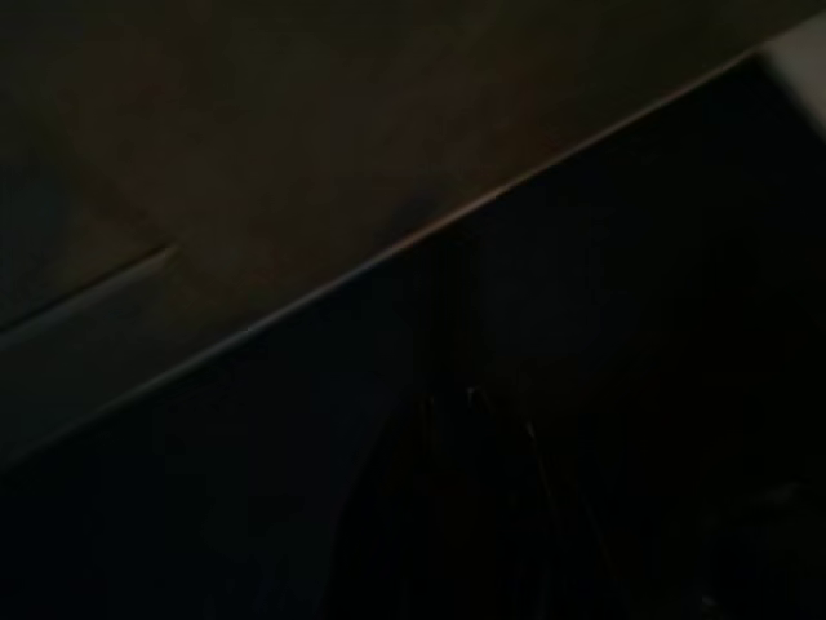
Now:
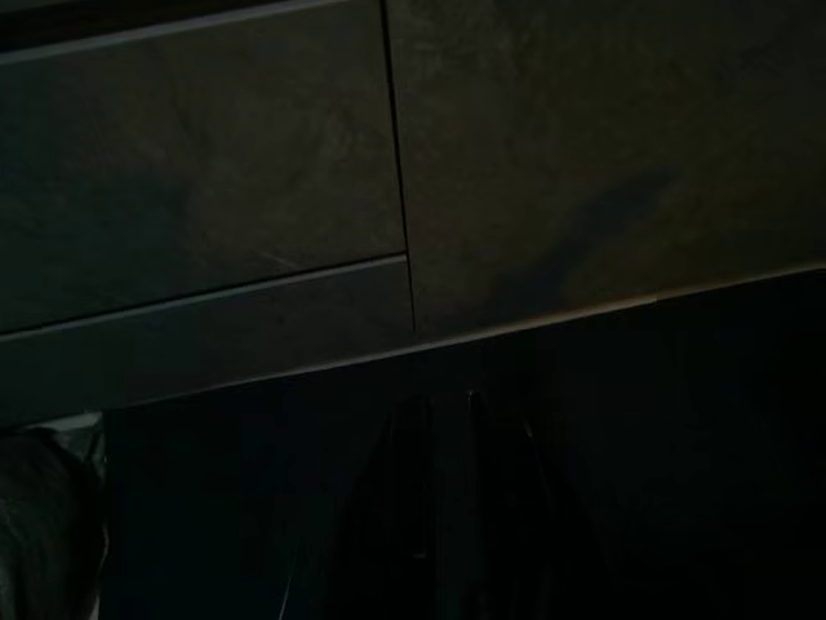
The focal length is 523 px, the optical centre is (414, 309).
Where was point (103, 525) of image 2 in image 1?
out of view
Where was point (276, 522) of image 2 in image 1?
[180, 539]
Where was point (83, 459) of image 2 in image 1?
out of view
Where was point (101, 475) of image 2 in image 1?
out of view
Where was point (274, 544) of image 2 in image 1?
[185, 561]
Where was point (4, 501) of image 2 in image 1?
out of view
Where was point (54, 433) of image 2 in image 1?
out of view
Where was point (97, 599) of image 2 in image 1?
out of view
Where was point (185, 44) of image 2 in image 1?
out of view
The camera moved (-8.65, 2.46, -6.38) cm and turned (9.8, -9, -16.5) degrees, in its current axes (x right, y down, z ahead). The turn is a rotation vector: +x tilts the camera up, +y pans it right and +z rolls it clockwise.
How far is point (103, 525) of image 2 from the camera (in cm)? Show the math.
In image 1: out of view, so can't triangulate
Depth by eye ≈ 67.5 cm
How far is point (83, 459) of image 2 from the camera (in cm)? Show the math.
In image 1: out of view, so can't triangulate
Depth by eye ≈ 70.1 cm
